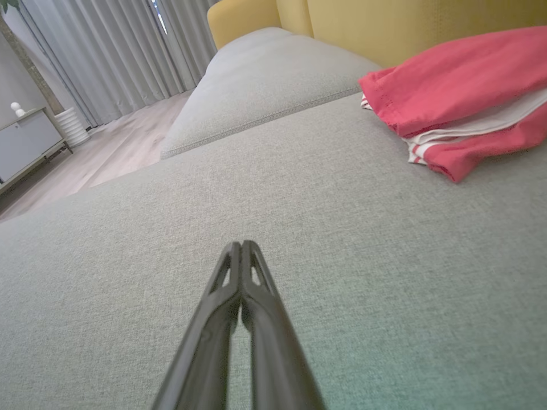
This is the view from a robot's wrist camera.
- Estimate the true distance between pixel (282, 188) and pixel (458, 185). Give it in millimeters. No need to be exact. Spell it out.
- one hundred twenty-seven millimetres
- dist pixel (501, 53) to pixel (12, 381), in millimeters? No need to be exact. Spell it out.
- four hundred fifty millimetres
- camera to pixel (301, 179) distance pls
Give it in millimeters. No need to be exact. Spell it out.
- two hundred sixty millimetres
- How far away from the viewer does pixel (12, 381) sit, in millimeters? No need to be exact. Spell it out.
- one hundred sixty-six millimetres
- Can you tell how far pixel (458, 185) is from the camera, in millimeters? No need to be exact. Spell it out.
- two hundred nine millimetres
